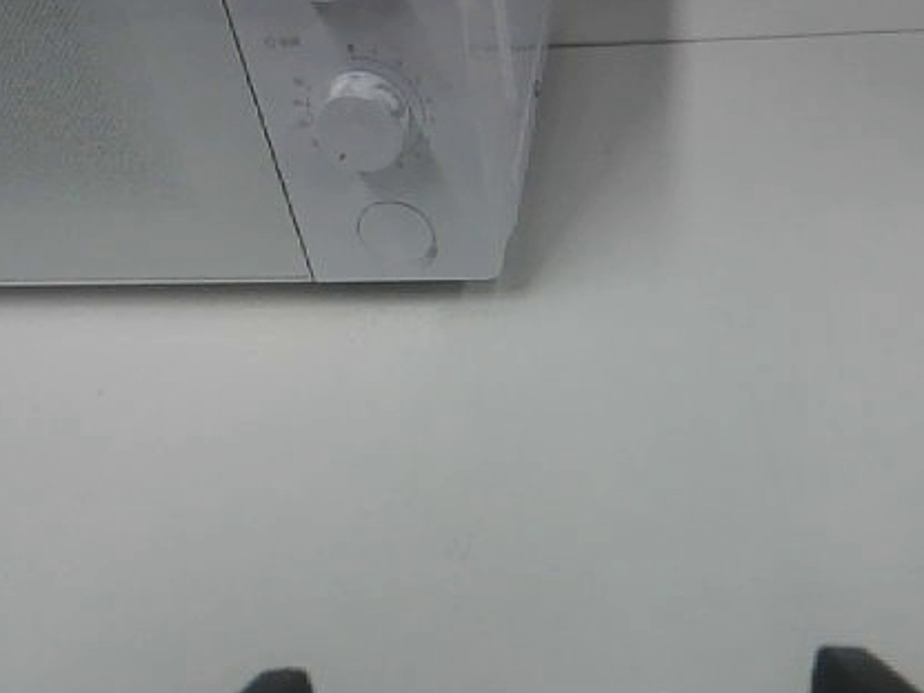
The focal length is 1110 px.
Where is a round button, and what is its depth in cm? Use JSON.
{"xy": [367, 121], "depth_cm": 43.8}
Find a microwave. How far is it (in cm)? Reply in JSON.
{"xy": [56, 121], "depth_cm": 47.0}
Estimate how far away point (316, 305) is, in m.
0.541
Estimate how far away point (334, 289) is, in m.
0.547
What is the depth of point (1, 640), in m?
0.426
